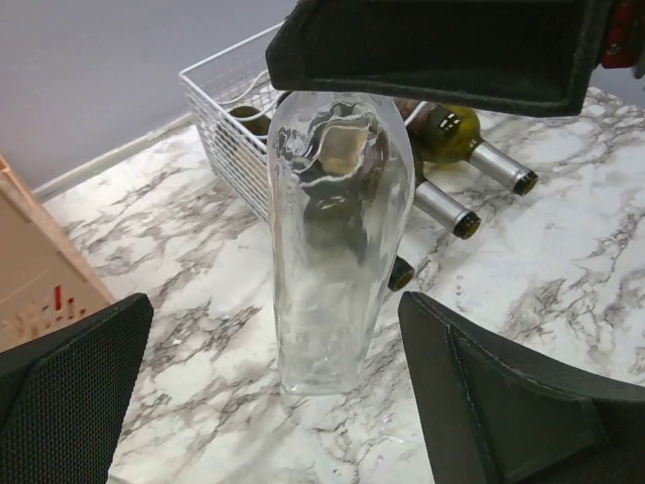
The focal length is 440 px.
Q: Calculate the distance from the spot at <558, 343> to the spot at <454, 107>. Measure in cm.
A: About 27.2cm
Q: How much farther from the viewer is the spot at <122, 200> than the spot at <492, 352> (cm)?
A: About 46.6cm
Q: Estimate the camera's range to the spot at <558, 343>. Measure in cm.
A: About 41.0cm
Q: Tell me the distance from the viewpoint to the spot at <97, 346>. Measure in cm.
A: About 10.3cm
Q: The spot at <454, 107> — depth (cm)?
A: About 50.7cm
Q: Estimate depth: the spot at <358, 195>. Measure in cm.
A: About 15.7cm
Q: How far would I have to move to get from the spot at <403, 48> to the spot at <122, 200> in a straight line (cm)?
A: About 53.5cm
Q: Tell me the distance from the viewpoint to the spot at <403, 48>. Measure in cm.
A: About 10.8cm
